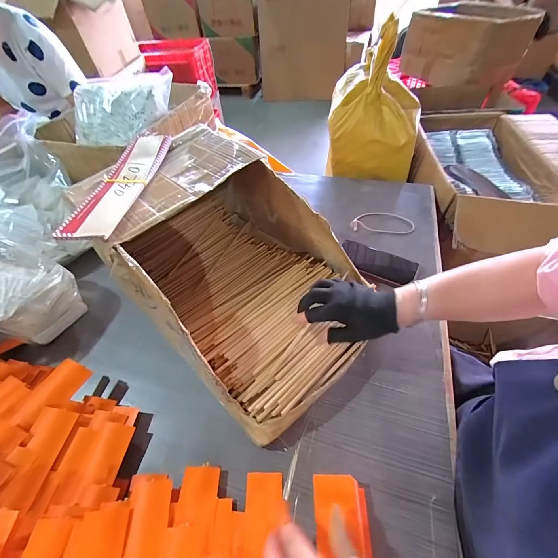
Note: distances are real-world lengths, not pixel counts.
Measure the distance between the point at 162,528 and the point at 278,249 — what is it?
475mm

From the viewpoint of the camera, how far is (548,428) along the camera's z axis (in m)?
0.200

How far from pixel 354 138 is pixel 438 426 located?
2.454 feet

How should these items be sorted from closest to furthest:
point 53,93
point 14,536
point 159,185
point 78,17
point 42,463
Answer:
point 14,536, point 42,463, point 159,185, point 53,93, point 78,17

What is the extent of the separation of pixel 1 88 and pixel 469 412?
5.684 ft

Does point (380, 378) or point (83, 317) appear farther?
point (83, 317)

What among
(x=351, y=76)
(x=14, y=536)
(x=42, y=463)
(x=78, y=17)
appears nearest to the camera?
(x=14, y=536)

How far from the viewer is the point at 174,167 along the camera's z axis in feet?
1.559

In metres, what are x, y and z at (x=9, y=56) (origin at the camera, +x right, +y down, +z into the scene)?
(-0.920, -0.760, 0.925)

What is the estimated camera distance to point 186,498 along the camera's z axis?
1.094ft

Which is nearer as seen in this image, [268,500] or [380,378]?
[268,500]

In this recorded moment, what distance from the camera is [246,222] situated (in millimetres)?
690

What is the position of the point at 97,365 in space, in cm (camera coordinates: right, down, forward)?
(-31.9, 15.2, 47.7)

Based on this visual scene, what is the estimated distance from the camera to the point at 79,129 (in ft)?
2.277

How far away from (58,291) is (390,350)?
603mm

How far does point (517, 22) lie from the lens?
1127mm

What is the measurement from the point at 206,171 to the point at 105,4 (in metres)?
1.808

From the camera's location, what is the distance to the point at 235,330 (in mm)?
439

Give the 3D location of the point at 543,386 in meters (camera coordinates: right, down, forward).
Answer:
(0.209, 0.085, 0.213)

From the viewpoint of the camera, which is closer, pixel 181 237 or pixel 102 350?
pixel 102 350

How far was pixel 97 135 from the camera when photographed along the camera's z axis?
687mm

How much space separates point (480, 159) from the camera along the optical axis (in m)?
0.884

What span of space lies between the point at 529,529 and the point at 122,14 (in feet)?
8.068
